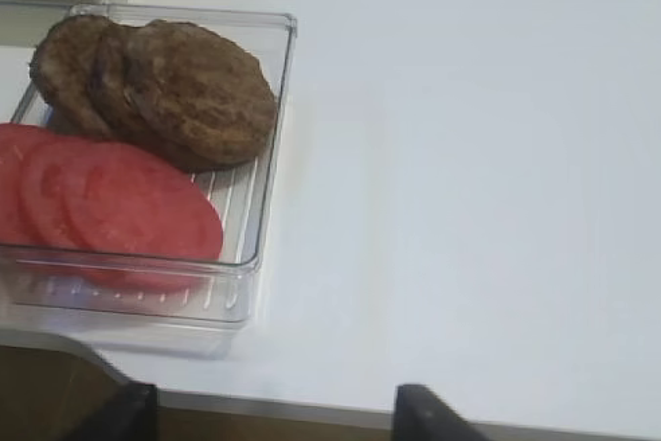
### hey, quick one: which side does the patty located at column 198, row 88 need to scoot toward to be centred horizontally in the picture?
right

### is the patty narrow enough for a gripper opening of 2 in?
no

